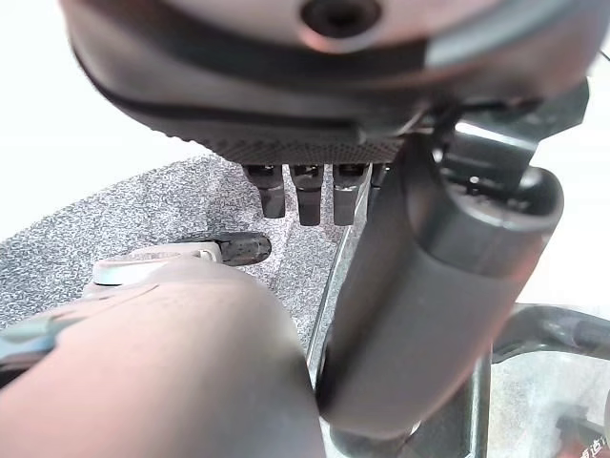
### Find the distance between the point at (242, 93) and the camera.
53 mm.

### Which is the far one, the point at (304, 273) or the point at (389, 360)?
The point at (304, 273).

### Could you estimate how far the point at (360, 275) is from the camera?
66 mm.

### Find the distance between the point at (457, 358) and the camera.
61 mm.

### I need to know: is the point at (336, 383) nearer the camera than the point at (193, 169) is? (Y/N)
Y.

### Compute the norm of the vector from the point at (360, 275) to the point at (336, 383).
35 mm.

